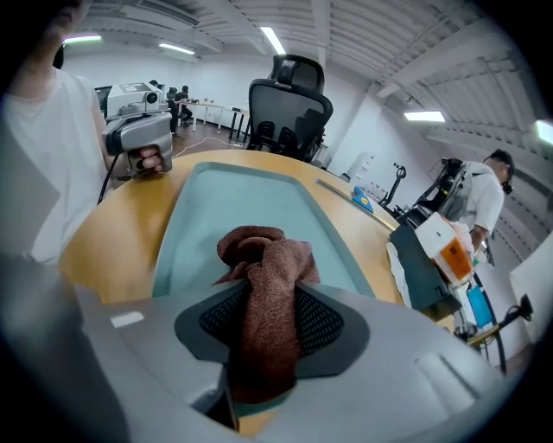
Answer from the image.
- Distance (the point at (270,285), the cloth seen at (267,285)): 0.2 cm
- proximity winner the tray seen at (232,201) vs the point at (358,131): The tray seen at (232,201)
- depth to the cloth seen at (267,285): 8.5 cm
- the point at (276,129) depth estimate: 73.0 cm
